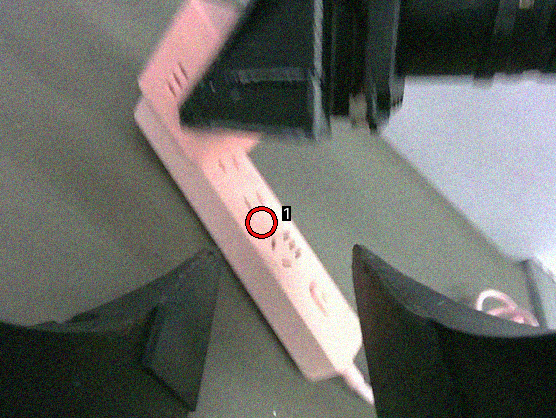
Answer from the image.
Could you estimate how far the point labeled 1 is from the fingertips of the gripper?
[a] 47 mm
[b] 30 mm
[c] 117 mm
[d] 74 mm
a

